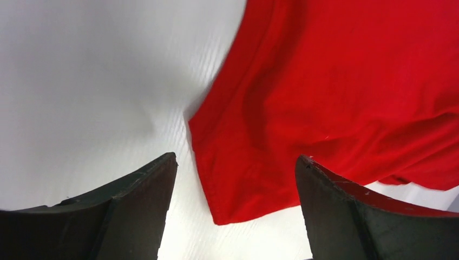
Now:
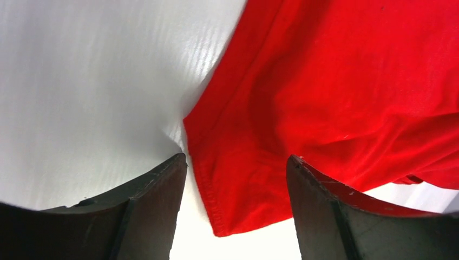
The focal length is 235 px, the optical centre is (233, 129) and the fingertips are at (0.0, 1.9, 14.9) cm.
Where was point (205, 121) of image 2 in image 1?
[205, 122]
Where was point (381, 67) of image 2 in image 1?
[355, 79]
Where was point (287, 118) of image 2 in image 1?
[275, 121]
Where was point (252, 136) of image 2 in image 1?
[246, 135]
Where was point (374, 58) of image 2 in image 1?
[348, 71]
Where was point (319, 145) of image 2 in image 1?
[304, 145]
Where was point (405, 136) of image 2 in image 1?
[387, 139]
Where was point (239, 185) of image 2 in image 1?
[234, 177]
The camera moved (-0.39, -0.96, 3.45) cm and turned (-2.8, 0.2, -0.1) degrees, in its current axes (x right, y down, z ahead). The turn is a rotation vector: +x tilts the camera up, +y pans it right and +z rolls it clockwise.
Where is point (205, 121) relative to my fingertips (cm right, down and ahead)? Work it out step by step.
Same point in image 1: (205, 122)
Lens distortion: small
Without the rotation = (205, 122) rotated by (2.8, -0.2, 0.1) degrees = (204, 110)
Parallax in y = 110 − 121 = -11 px
Pixels from centre = 110 − 129 = -19 px
Depth = (focal length × move down − pixels from centre × move ahead) ÷ parallax = (235 × (-0.96) − (-19) × 3.45) ÷ (-11) = (-225.6 − (-65.55)) ÷ (-11) = -160.05 ÷ (-11) = 14.6 cm
Right of the camera = (x − centre x) × depth ÷ focal length = (205 − 233) × 14.6 ÷ 235 = -1.7 cm
Down from the camera = (y − centre y) × depth ÷ focal length = (121 − 129) × 14.6 ÷ 235 = -0.5 cm
From the fingertips = (right, down, depth) − fingertips = (-1.7, -0.5, 14.6) − (0.0, 1.9, 14.9) = (-1.7, -2.4, -0.3) cm
Between the fingers? no
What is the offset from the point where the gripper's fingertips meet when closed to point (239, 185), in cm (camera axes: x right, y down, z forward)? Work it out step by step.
Same point in image 1: (234, 177)
Lens distortion: small
Without the rotation = (234, 177) rotated by (2.8, -0.2, 0.1) degrees = (233, 165)
Parallax in y = 165 − 185 = -20 px
Pixels from centre = 165 − 129 = 36 px
Depth = (focal length × move down − pixels from centre × move ahead) ÷ parallax = (235 × (-0.96) − 36 × 3.45) ÷ (-20) = (-225.6 − 124.2) ÷ (-20) = -349.8 ÷ (-20) = 17.5 cm
Right of the camera = (x − centre x) × depth ÷ focal length = (239 − 233) × 17.5 ÷ 235 = 0.4 cm
Down from the camera = (y − centre y) × depth ÷ focal length = (185 − 129) × 17.5 ÷ 235 = 4.2 cm
From the fingertips = (right, down, depth) − fingertips = (0.4, 4.2, 17.5) − (0.0, 1.9, 14.9) = (0.4, 2.3, 2.6) cm
Between the fingers? no
